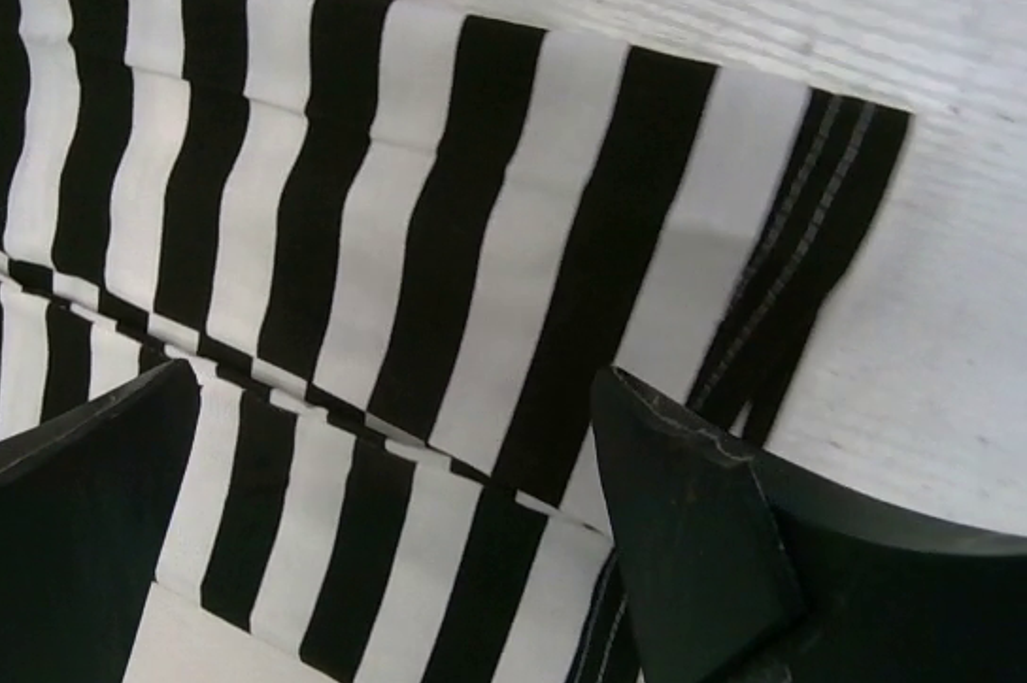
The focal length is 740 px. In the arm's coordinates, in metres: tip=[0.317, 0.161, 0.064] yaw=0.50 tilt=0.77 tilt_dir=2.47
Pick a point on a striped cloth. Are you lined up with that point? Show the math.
Striped cloth: at (110, 157)
Where the gripper would land if it went straight down: (469, 330)
Offset right in the image ≈ -0.116 m
Offset up in the image ≈ 0.045 m
Image right, in the arm's axes = (cos(yaw), sin(yaw)) = (cos(0.50), sin(0.50)) = (0.878, 0.479)
Image up, in the arm's axes = (-sin(yaw), cos(yaw)) = (-0.479, 0.878)
Move = offset right × image right + offset up × image up = -0.116 × (0.878, 0.479) + 0.045 × (-0.479, 0.878) = (-0.123, -0.016) m
New position = tip + move = (0.317, 0.161) + (-0.123, -0.016) = (0.194, 0.145) m
Length of the move = √((-0.123)² + (-0.016)²) = 0.124 m
Lined up (within 0.02 m)? 0.124 ≥ 0.02, so no
